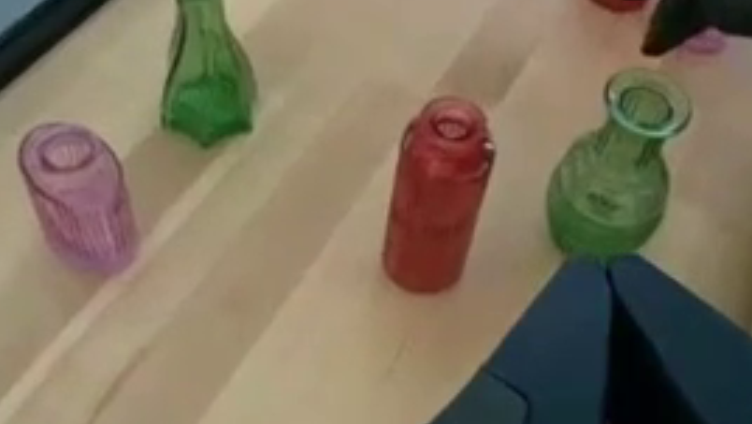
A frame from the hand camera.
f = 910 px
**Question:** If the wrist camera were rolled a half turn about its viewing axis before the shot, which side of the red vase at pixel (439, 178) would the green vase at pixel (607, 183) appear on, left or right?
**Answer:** left

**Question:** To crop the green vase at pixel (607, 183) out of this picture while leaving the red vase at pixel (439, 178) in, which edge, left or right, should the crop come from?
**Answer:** right

